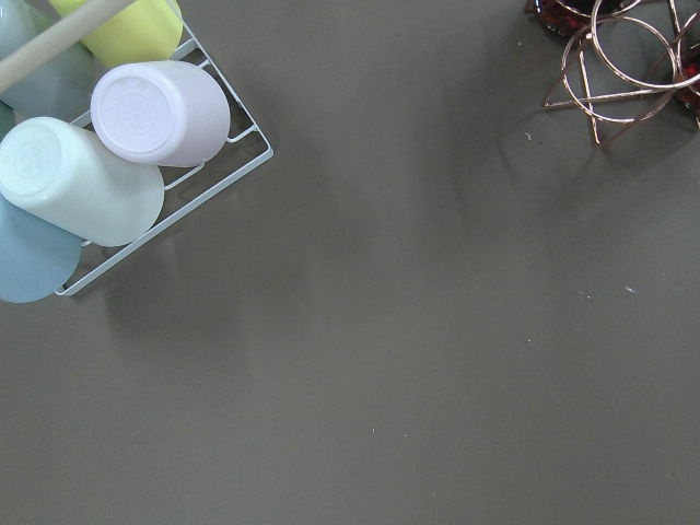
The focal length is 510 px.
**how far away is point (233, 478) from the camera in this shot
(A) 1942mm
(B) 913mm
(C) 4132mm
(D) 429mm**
(D)

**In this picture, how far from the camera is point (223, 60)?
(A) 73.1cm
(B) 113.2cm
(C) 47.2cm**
(C)

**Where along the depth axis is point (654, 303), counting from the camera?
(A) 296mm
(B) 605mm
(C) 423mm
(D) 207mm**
(C)

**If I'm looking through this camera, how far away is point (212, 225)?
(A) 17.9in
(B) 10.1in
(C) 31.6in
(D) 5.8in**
(A)

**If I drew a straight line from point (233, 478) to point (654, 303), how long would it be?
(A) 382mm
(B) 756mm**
(A)

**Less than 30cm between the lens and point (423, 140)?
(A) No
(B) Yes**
(A)

